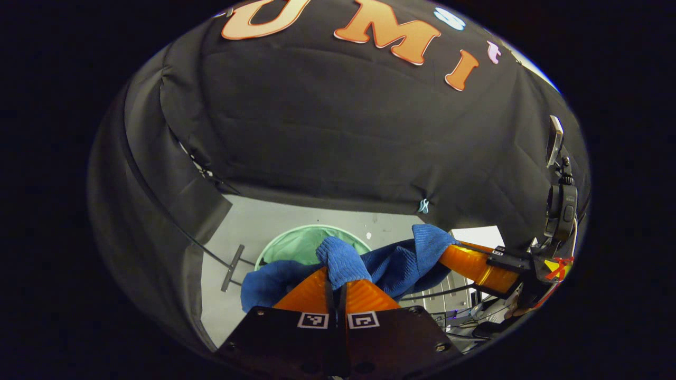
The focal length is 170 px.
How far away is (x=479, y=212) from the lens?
1.030m

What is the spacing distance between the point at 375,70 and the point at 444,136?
459mm

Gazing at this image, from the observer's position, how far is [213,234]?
767 millimetres

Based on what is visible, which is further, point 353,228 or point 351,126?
point 353,228

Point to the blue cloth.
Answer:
(391,261)

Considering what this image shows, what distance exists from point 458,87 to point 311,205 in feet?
3.578

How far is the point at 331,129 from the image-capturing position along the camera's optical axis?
0.624m

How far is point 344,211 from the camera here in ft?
3.855

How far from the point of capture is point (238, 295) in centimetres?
55.0

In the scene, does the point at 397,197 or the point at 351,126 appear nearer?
the point at 351,126

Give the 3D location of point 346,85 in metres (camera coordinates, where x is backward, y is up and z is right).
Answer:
(-0.470, 0.416, 0.033)

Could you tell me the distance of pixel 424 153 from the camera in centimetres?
72.1

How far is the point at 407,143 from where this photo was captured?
683 mm

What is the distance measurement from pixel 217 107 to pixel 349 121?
20.98 inches

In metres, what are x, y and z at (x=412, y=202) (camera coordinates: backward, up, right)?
(-1.048, -0.079, 0.506)

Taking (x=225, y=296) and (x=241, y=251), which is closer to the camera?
(x=225, y=296)

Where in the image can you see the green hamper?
(296, 245)

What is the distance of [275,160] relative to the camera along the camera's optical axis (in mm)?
724

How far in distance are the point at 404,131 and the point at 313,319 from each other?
2.435 ft
